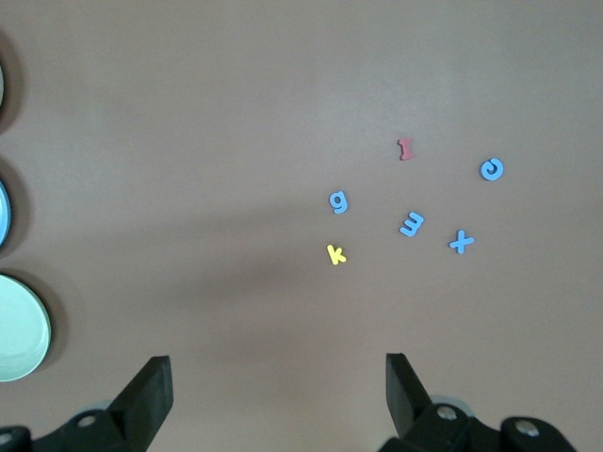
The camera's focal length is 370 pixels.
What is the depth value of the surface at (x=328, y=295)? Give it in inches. Close to 23.6 inches.
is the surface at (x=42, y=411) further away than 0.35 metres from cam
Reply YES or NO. YES
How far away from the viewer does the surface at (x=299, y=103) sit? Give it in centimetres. Somewhere near 54.7 centimetres.
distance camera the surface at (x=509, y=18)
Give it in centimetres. The depth is 51.3 centimetres.
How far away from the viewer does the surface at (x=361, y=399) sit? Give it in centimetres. 62.9 centimetres.
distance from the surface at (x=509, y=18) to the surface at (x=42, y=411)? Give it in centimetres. approx 101.0 centimetres
